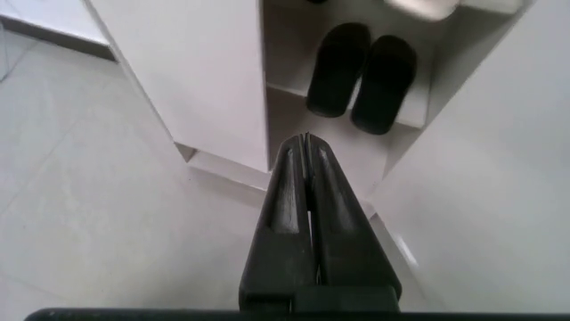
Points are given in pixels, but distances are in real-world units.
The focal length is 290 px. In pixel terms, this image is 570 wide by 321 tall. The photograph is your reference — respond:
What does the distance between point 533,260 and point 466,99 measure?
0.221 metres

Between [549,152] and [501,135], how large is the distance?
50mm

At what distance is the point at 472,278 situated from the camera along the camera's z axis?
0.482m

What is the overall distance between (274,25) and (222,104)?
0.228 m

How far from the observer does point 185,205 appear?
887mm

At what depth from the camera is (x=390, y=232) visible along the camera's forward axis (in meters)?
0.686

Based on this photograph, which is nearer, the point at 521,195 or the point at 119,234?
the point at 521,195

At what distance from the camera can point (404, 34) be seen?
0.636m

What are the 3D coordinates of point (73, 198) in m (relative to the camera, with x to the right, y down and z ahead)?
(-0.648, 0.123, 0.896)

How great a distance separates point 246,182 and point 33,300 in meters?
0.650

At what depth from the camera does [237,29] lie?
39.1 cm

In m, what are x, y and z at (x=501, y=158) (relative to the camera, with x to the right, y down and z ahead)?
(0.267, 0.000, 0.356)

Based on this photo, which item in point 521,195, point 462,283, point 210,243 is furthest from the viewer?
point 210,243

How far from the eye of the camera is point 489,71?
0.331 meters

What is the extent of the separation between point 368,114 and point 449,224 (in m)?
0.233

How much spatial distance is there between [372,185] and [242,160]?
1.109 feet

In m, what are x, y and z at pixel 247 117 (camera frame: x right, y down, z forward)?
(-0.071, -0.080, 0.571)

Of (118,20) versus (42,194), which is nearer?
(118,20)

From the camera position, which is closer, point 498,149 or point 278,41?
point 498,149

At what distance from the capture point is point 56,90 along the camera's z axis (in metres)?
1.063

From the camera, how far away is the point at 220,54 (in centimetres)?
44.3

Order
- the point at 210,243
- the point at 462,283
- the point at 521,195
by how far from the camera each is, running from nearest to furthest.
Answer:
the point at 521,195
the point at 462,283
the point at 210,243

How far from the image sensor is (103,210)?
34.62 inches
